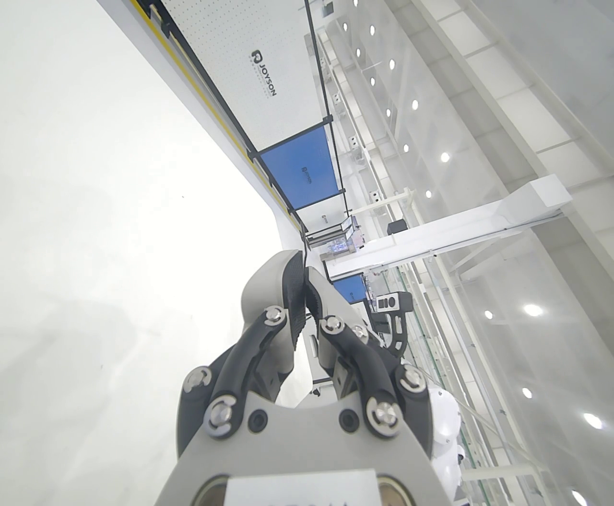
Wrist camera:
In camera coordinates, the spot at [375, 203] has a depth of 4.6 meters.
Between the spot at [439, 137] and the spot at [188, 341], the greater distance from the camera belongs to the spot at [439, 137].
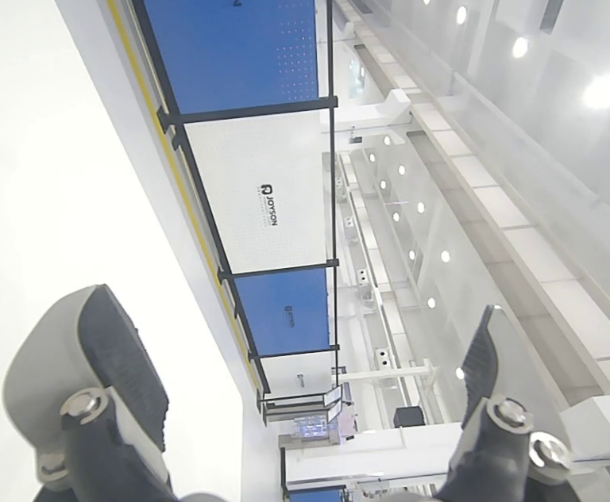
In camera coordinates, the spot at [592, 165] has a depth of 3.1 meters.
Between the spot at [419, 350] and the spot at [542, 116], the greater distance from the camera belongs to the spot at [419, 350].
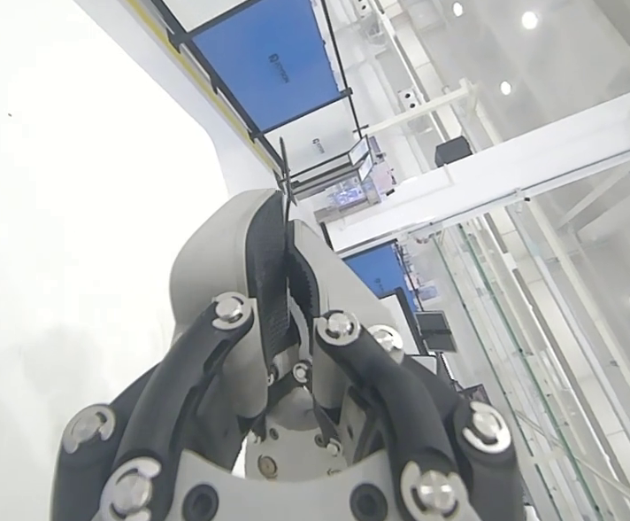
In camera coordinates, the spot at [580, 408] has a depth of 4.7 meters.
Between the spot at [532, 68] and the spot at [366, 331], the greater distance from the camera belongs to the spot at [532, 68].
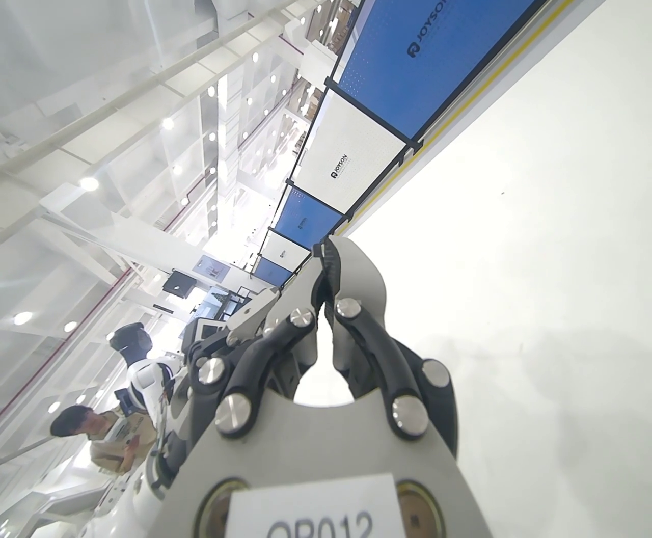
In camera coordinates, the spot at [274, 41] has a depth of 5.5 meters.
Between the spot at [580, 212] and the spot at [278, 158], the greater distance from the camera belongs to the spot at [278, 158].
